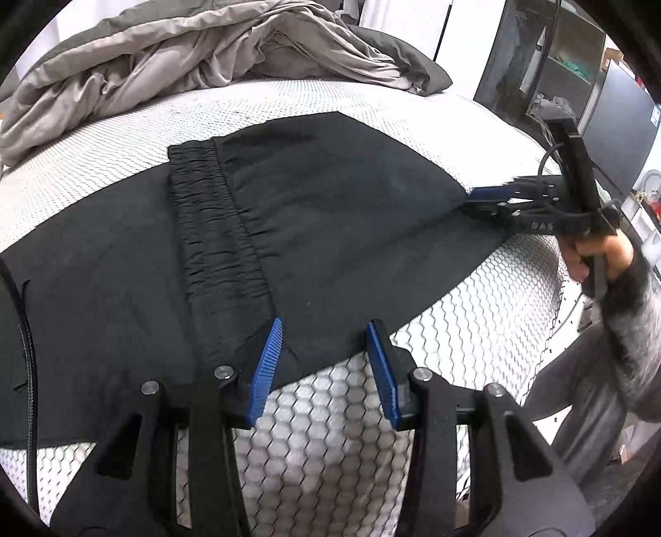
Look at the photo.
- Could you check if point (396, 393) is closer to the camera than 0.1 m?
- Yes
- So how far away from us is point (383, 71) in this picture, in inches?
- Roughly 28.9 in
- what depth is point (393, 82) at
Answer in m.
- Roughly 0.780 m
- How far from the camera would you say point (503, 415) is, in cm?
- Roughly 5.6 cm
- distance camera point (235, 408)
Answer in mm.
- Roughly 67 mm
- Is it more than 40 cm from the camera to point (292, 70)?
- Yes
